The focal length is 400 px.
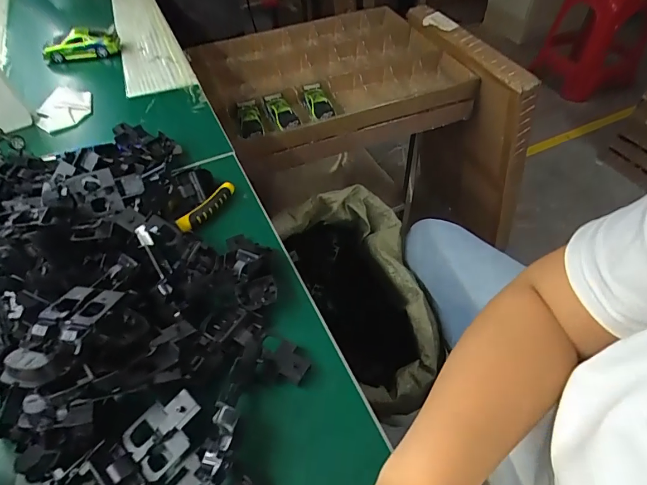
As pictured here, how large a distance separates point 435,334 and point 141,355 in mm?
476

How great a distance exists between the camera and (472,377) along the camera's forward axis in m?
0.290

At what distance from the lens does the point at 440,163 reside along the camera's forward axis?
1.246 meters

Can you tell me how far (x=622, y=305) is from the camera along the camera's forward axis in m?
0.255

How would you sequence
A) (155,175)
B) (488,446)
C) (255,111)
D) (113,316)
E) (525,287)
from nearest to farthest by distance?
(488,446) → (113,316) → (525,287) → (155,175) → (255,111)

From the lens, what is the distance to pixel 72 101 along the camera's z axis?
599mm

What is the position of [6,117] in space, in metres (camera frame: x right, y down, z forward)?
(-0.438, -0.172, 0.555)

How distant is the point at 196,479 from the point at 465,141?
3.569ft

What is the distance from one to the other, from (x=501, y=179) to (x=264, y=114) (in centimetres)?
88.0

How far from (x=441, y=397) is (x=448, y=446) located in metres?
0.036

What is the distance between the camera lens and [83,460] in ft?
0.912

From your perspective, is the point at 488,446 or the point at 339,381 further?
the point at 339,381

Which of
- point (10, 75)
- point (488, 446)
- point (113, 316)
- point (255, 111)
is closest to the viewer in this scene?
point (488, 446)

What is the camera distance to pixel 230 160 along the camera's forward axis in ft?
1.729

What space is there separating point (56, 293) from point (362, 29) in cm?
110.0

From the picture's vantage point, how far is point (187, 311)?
1.160 ft

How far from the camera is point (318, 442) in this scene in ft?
1.028

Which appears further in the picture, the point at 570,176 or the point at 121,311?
the point at 570,176

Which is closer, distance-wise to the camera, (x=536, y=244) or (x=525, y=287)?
(x=525, y=287)

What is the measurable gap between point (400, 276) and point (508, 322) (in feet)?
1.247

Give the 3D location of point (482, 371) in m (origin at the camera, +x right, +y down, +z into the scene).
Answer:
(0.113, 0.092, 0.287)

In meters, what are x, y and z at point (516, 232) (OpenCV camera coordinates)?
(0.658, -0.035, 1.367)

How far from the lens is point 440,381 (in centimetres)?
31.7
